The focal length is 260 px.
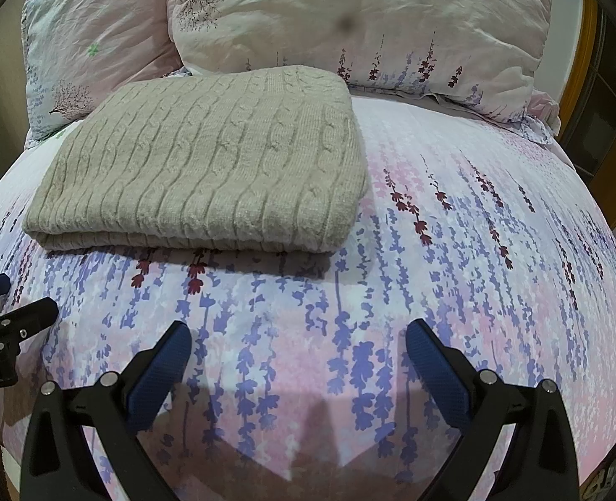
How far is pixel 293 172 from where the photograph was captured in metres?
0.119

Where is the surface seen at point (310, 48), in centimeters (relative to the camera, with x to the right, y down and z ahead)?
(0.4, -22.9, 22.7)

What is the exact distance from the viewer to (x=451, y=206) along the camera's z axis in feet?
0.541

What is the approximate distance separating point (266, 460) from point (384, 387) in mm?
60

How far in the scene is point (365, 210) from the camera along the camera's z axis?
15.7cm

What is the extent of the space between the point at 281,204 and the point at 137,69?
0.405 m

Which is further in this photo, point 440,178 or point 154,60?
point 154,60

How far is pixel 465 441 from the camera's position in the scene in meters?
0.039

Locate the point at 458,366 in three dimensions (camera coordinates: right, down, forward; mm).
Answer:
(50, 38, 69)

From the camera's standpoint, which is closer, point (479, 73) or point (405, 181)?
point (405, 181)

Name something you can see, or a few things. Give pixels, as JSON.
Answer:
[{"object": "pillows", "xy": [356, 25]}]

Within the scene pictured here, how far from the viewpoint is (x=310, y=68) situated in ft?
0.667

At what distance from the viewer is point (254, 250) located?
13.7cm

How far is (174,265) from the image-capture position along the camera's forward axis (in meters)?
0.130

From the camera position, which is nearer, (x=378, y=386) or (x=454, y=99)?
(x=378, y=386)

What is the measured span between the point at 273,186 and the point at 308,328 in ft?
0.215

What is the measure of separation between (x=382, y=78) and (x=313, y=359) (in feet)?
1.042

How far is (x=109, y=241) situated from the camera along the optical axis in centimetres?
12.4
